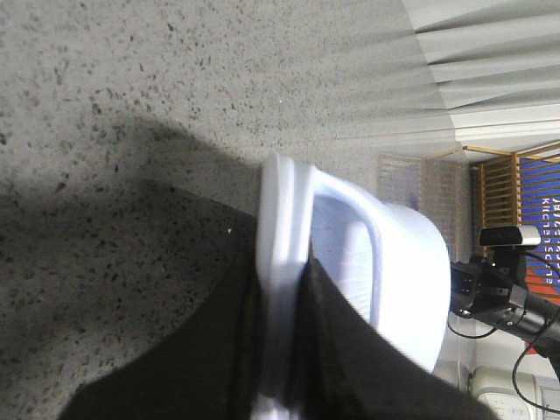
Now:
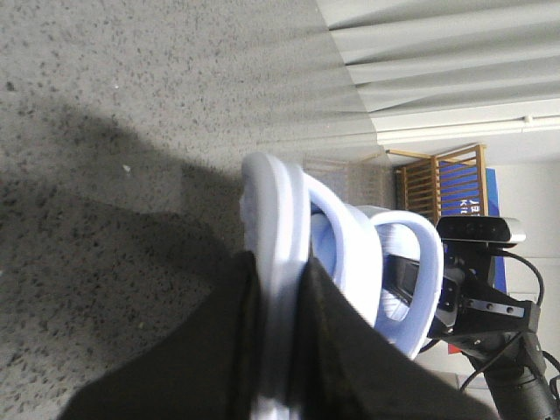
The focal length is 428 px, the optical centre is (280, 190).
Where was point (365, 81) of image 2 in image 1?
[446, 80]
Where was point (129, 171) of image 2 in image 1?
hidden
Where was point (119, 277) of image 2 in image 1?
hidden
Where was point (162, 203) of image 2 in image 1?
hidden
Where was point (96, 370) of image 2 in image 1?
hidden
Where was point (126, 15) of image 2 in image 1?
[279, 47]
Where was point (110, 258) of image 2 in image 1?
hidden
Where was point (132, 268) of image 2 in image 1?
hidden
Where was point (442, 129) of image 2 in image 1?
[524, 125]
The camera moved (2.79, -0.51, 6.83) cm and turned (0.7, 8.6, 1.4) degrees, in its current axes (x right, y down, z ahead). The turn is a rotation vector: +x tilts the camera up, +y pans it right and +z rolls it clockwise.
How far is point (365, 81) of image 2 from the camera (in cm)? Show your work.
Match in image 1: (446, 80)
Lens distortion: small
Corrected for the turn = (446, 80) rotated by (-0.7, -8.6, -1.4) degrees = (373, 87)
Parallax in x = 373 - 365 = 8 px, too small to triangulate
Depth ≈ 82.6 cm
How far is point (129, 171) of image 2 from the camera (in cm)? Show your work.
Match in image 1: hidden, so can't triangulate
Depth ≈ 19.6 cm
